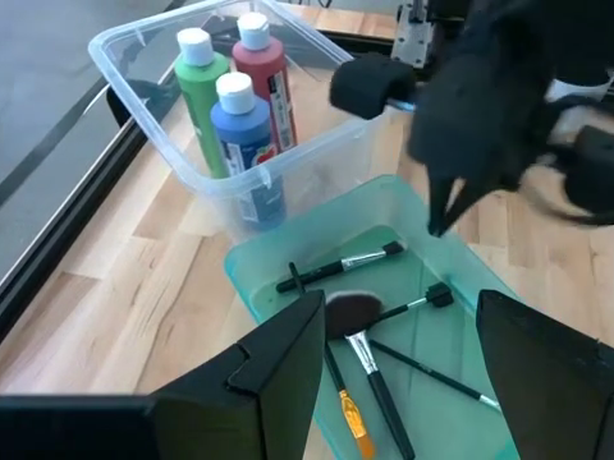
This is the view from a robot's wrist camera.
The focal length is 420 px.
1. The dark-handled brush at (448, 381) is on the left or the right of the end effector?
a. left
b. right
b.
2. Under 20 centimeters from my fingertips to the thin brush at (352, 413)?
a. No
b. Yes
a.
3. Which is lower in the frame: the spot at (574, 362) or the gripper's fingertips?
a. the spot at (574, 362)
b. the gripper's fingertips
a.
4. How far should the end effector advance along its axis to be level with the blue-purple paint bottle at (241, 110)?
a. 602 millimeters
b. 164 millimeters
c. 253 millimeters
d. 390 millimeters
c.
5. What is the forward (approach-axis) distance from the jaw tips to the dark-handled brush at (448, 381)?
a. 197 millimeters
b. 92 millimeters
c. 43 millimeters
a.
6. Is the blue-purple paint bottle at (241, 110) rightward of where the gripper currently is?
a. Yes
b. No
b.
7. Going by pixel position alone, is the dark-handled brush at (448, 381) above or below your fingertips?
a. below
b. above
a.
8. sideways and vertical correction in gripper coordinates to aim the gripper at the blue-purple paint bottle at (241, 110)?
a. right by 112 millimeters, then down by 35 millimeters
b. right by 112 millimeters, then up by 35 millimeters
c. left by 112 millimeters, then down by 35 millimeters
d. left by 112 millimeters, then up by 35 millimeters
d.
